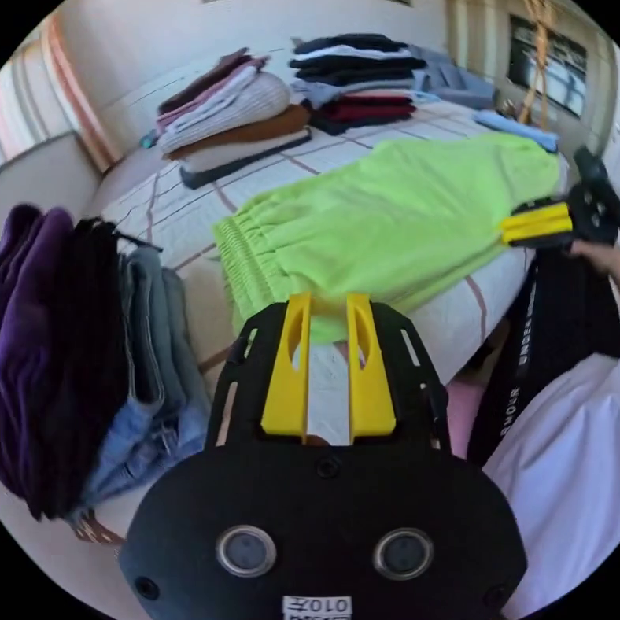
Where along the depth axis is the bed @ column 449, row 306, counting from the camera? Roughly 29.0 cm.
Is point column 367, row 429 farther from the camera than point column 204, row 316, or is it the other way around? Point column 204, row 316.
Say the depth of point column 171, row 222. Roughly 50.3 cm.
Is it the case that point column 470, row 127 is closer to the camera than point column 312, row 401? No.
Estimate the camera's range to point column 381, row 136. Roughly 59.6 cm.
